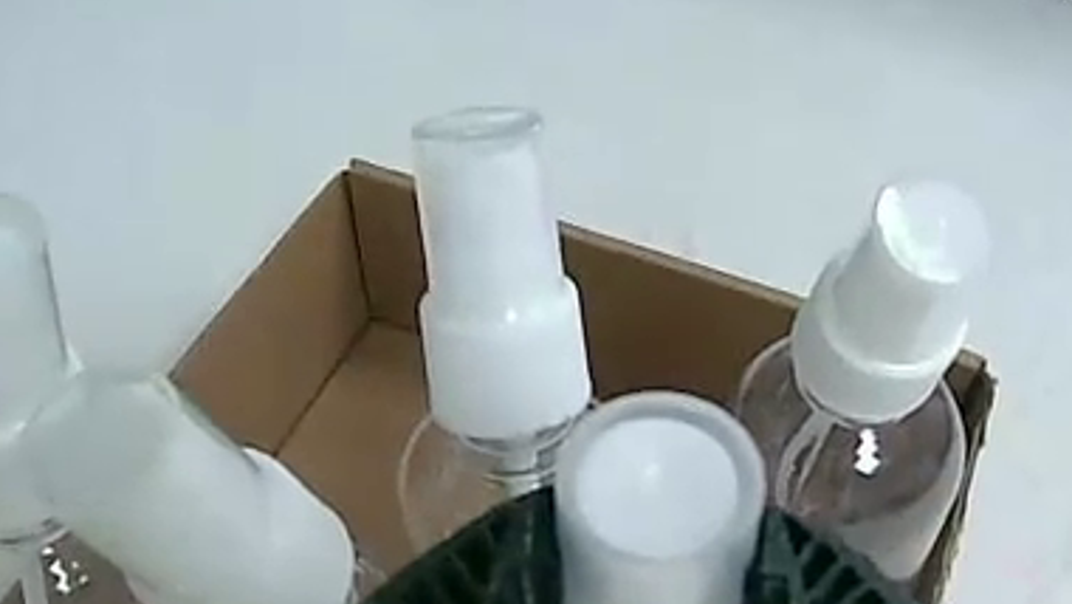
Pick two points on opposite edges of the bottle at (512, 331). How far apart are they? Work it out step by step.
Actual size ≈ 2.5 cm
Opposite edges: (422, 328), (582, 335)
Size in the image = √((582 − 422)² + (335 − 328)²) = 160 px
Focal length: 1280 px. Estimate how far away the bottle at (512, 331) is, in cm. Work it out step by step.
Depth = focal length × actual size / size in the image = 1280 × 2.5 / 160 = 20.0 cm
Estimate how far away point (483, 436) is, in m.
0.201
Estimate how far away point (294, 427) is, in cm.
33.4
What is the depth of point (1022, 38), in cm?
48.2
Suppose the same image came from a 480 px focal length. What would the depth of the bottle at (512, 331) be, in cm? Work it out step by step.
Depth = focal length × actual size / size in the image = 480 × 2.5 / 160 = 7.5 cm
